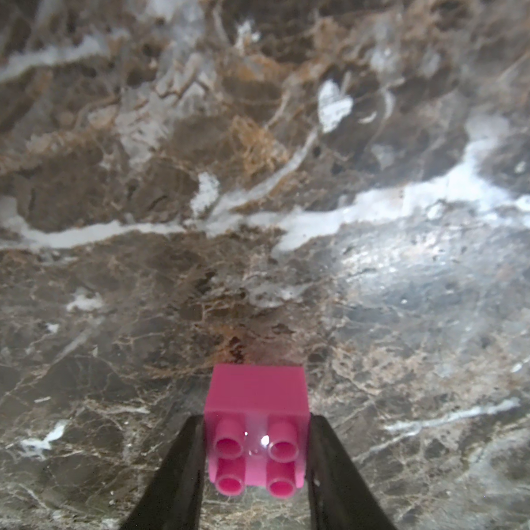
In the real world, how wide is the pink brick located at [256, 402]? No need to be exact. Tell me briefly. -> Around 1 inch across.
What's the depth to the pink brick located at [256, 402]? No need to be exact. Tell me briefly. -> 3 inches from the camera.
